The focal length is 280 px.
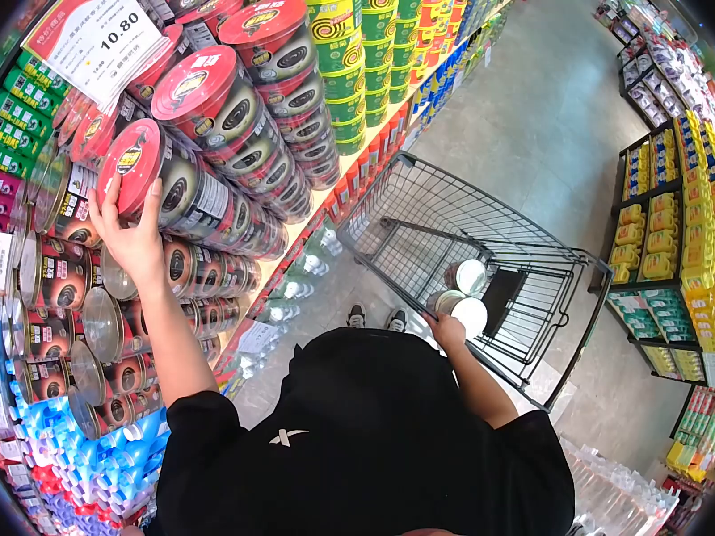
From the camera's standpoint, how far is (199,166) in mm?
332

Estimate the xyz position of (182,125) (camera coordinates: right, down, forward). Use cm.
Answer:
(-23.0, -18.9, 27.1)

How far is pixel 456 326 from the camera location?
2.165 ft

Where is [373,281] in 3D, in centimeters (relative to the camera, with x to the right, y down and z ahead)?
(8.9, 7.6, 151.0)

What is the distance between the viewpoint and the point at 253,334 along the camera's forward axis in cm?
88.4

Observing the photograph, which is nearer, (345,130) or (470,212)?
(345,130)

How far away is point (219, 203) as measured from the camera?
401 mm

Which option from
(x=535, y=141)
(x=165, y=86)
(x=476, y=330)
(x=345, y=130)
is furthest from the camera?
(x=535, y=141)

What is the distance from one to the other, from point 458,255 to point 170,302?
1034 mm

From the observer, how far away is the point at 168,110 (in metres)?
0.242

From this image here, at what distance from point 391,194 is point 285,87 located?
0.718 metres

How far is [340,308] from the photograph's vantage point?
1.460m

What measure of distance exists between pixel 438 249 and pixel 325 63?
0.834 m

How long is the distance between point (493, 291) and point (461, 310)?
0.504 ft

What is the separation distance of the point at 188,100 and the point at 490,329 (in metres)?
0.986

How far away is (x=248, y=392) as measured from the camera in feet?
4.623

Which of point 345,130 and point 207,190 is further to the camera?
point 345,130

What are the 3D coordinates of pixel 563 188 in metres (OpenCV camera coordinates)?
(1.438, -0.552, 1.457)

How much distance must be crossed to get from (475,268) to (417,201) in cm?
35.0

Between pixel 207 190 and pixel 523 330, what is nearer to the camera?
pixel 207 190

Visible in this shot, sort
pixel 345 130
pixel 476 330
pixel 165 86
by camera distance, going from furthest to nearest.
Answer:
pixel 476 330 > pixel 345 130 > pixel 165 86

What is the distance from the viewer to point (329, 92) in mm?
531

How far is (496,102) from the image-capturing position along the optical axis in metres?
1.539
